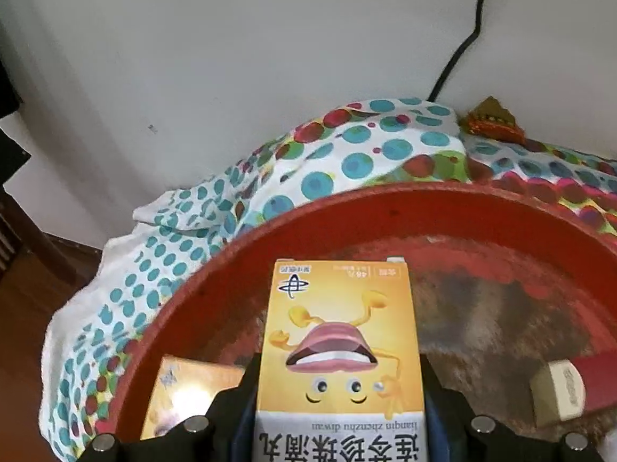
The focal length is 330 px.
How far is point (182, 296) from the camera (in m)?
0.167
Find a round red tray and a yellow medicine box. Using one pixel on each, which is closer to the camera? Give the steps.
Round red tray: at (547, 214), depth ≈ 16.9 cm
Yellow medicine box: at (338, 374), depth ≈ 9.4 cm
Depths: 9.4 < 16.9
Closer: yellow medicine box
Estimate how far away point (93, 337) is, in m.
0.352
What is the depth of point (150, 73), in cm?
35.6
